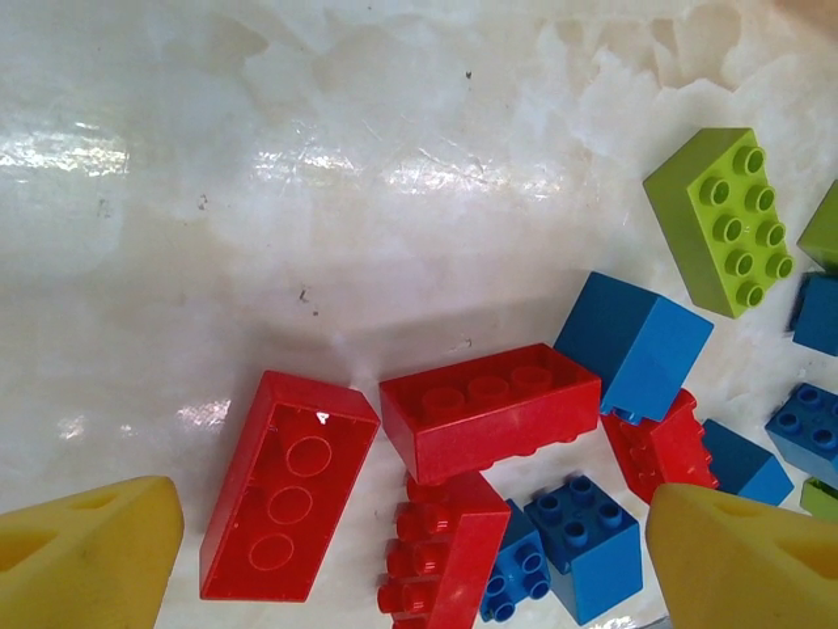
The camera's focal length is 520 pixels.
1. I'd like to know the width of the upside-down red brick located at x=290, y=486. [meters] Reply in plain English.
A grasp on the upside-down red brick located at x=290, y=486 requires a jaw opening of about 0.035 m.
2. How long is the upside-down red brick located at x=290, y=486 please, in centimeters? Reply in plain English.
A ruler laid along the upside-down red brick located at x=290, y=486 would read about 6.7 cm.
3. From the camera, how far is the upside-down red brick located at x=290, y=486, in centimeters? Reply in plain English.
The upside-down red brick located at x=290, y=486 appears at a camera distance of 14.2 cm.
